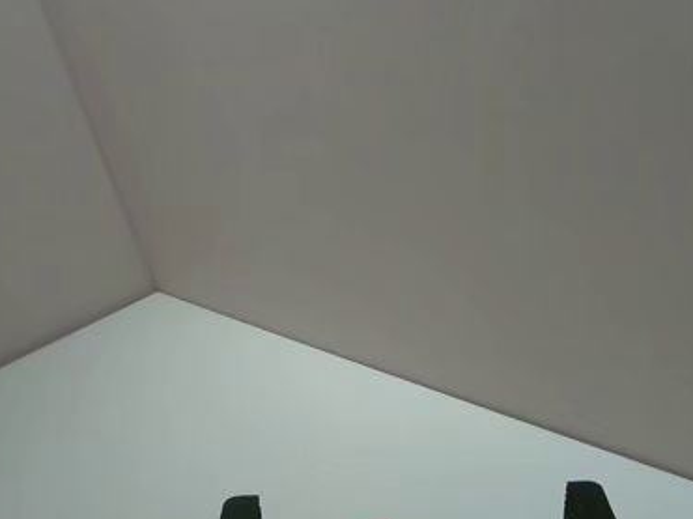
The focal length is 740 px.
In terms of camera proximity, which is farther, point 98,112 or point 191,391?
point 98,112

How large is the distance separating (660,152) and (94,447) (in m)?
0.522

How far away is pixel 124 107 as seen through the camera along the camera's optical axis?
31.93 inches

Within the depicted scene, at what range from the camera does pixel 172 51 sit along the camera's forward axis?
67.5cm

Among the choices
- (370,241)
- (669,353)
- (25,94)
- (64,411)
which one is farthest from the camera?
(25,94)

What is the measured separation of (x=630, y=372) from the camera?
433 millimetres

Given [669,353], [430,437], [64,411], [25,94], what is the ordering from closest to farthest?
1. [669,353]
2. [430,437]
3. [64,411]
4. [25,94]

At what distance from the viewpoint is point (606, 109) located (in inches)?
14.61

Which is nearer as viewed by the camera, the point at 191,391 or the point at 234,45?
the point at 234,45

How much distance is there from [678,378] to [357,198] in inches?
10.52

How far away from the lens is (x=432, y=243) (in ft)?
1.716

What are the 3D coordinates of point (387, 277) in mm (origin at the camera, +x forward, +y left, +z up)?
(583, -33, -14)

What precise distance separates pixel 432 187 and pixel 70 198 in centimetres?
53.9

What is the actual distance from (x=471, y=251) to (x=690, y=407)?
0.557ft

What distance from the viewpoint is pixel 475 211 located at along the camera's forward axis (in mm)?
477

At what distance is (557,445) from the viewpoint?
49.5cm

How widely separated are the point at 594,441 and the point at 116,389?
1.525 feet

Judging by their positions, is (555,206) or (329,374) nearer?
(555,206)

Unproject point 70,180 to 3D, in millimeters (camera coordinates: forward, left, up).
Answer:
(878, 318, 91)

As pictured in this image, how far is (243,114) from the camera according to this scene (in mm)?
634

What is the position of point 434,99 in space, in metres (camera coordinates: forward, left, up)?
(0.462, -0.055, 0.099)

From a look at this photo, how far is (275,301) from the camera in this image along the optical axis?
2.441 ft

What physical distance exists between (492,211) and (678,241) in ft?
0.414
